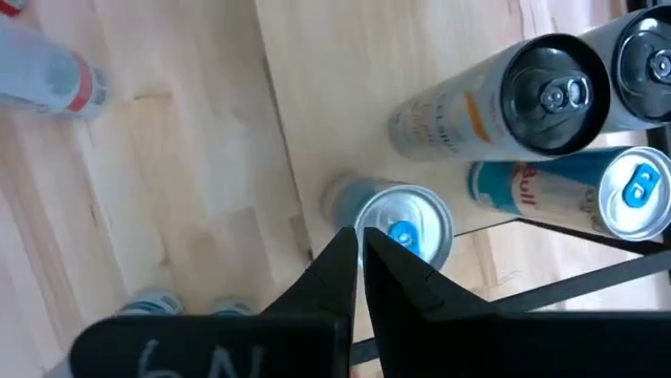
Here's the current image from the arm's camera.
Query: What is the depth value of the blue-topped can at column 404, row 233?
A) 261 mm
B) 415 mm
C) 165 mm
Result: C
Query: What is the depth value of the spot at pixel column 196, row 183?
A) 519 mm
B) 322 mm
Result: B
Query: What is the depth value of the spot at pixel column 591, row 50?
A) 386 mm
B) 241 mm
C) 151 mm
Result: C
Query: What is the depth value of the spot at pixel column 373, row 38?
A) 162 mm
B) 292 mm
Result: B
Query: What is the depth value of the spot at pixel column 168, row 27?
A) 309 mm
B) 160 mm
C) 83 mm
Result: A
